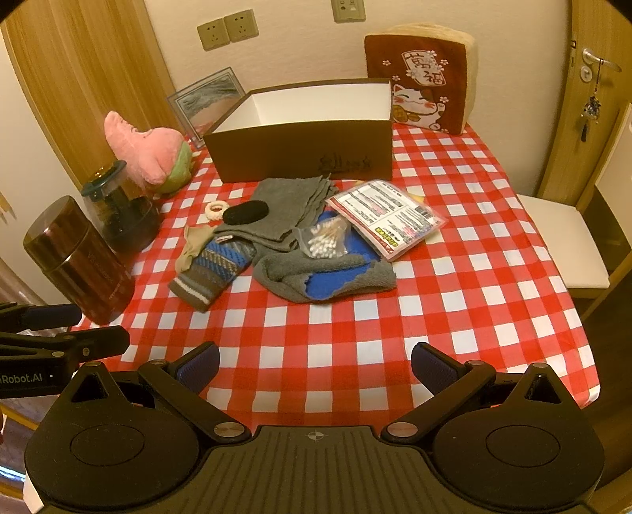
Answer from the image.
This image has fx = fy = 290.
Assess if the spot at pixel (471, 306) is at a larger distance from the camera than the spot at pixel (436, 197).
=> Nope
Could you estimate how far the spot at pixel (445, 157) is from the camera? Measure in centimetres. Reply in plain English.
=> The depth of the spot at pixel (445, 157) is 51.1 centimetres.
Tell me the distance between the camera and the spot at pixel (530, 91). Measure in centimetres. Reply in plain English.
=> Looking through the camera, the spot at pixel (530, 91) is about 63.5 centimetres away.
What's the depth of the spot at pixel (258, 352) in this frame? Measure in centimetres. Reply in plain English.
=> The distance from the camera to the spot at pixel (258, 352) comes out to 33.2 centimetres.
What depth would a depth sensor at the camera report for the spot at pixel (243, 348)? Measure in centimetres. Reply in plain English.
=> The spot at pixel (243, 348) appears at a camera distance of 33.8 centimetres.
